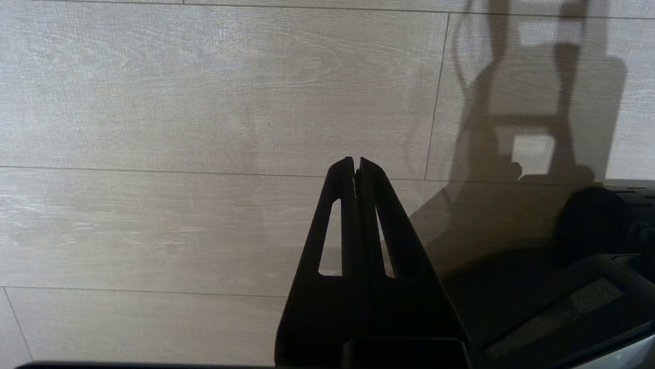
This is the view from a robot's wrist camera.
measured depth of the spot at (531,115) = 42.2 centimeters.
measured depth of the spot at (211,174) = 45.7 centimeters.
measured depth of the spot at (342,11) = 38.1 centimeters.
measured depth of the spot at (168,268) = 51.7 centimeters.
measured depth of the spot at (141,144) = 44.2 centimeters.
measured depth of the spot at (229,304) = 54.0 centimeters.
